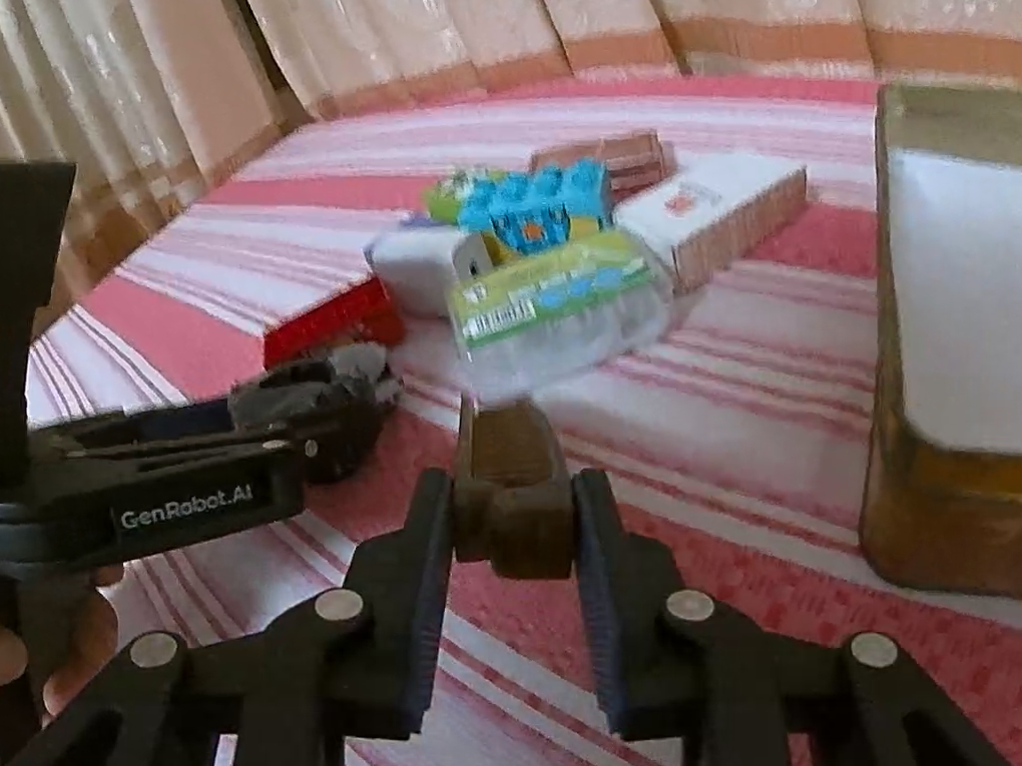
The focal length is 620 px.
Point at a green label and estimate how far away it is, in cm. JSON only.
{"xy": [575, 277], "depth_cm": 22.0}
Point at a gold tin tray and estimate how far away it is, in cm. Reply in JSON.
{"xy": [948, 517], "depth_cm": 9.7}
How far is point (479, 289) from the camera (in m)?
0.233
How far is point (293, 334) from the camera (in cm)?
26.6
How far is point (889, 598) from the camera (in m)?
0.118
